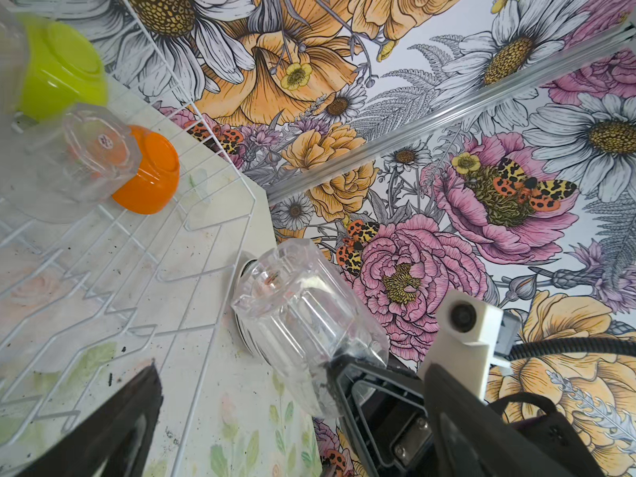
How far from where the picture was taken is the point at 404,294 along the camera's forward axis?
2.405 ft

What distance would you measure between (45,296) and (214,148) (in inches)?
18.78

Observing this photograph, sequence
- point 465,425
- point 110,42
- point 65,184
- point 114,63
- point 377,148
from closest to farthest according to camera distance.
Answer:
point 465,425 < point 65,184 < point 110,42 < point 114,63 < point 377,148

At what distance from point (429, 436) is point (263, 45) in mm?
527

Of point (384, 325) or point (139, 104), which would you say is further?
point (384, 325)

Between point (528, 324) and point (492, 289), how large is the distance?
91mm

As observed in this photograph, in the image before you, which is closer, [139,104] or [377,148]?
[139,104]

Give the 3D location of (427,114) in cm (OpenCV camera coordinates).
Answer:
(29.7, -32.0, 75.9)

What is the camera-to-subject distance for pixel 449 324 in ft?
0.708

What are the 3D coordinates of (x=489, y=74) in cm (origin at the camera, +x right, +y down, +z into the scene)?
(41.7, -37.9, 68.8)

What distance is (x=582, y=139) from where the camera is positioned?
67.0 cm

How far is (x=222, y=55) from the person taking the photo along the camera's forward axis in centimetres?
43.7

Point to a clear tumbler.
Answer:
(305, 326)

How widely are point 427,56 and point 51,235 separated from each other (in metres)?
0.701

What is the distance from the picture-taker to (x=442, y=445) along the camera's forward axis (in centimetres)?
9.3

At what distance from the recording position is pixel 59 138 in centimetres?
19.4

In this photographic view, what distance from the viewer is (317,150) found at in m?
0.765

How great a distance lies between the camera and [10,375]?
200 mm
